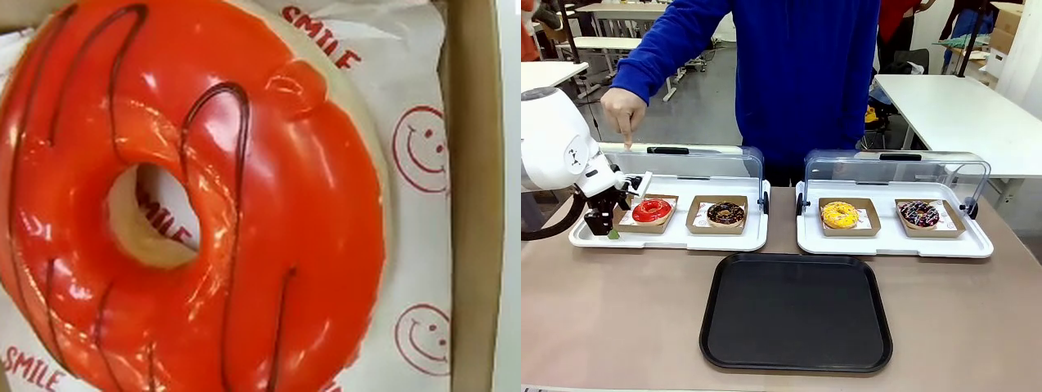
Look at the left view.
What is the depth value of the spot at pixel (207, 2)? ~4.4 inches
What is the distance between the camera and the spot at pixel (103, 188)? ~5.0 inches
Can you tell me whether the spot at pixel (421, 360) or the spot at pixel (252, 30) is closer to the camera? the spot at pixel (252, 30)
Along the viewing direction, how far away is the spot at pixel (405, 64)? ~4.9 inches
